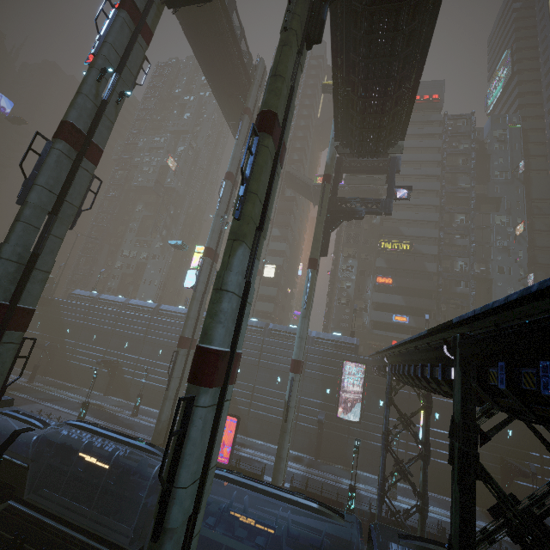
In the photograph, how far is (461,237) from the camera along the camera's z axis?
154 feet

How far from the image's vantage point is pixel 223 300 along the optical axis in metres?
8.60

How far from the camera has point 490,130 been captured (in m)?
52.0

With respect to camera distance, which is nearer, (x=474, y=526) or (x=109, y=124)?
(x=474, y=526)

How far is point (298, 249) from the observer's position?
64.8 metres

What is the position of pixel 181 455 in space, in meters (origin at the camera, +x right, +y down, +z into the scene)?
(-2.53, 4.89, 7.47)

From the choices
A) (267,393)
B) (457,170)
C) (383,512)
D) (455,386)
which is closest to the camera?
(455,386)

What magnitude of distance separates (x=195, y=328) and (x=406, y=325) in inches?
1256

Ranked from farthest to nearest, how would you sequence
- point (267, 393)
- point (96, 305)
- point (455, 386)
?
point (96, 305), point (267, 393), point (455, 386)

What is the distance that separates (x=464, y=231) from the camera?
45594 millimetres

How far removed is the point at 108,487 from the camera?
40.8 feet

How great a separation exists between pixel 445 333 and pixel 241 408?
31370 mm

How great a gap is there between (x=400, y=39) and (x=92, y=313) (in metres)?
50.3

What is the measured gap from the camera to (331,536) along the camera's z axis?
17578mm

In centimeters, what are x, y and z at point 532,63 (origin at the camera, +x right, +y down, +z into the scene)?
(5197, -4278, 5553)

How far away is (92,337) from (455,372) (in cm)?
4919

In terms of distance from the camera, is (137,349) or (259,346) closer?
(259,346)

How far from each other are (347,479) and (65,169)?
1323 inches

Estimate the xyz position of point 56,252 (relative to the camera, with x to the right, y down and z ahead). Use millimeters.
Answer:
(-10793, -1124, 13570)

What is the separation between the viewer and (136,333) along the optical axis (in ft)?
135

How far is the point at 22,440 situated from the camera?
1428 centimetres

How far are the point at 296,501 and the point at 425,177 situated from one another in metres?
53.0

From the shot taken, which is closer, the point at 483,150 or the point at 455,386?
the point at 455,386
